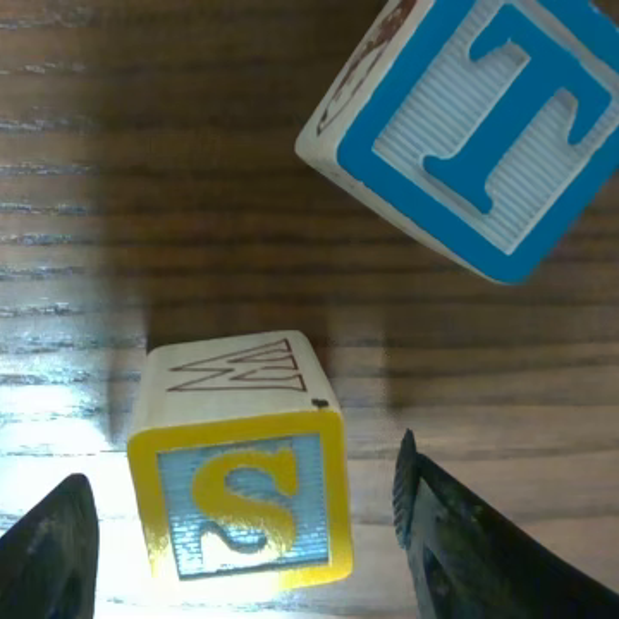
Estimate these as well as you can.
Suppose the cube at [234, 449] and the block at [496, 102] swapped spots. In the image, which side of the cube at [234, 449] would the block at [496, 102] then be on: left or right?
Left
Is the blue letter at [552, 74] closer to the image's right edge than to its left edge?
Yes
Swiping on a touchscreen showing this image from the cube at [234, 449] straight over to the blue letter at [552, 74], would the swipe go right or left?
Right
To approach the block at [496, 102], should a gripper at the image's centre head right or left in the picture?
Right
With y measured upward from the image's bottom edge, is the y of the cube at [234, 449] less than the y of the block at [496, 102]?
Yes
